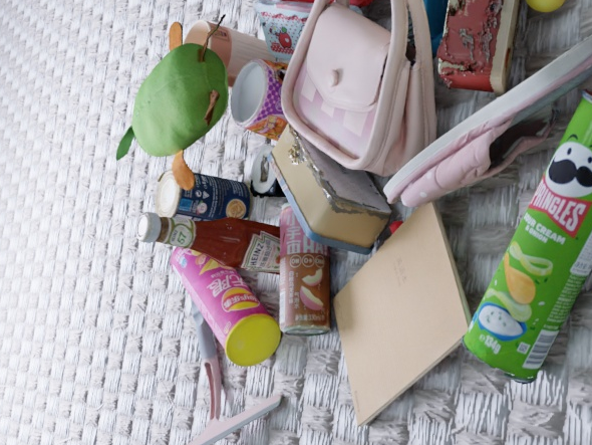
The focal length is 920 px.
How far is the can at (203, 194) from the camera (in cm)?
122.1
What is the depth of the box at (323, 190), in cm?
100.5
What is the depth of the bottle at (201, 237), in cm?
106.0
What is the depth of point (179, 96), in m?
1.111
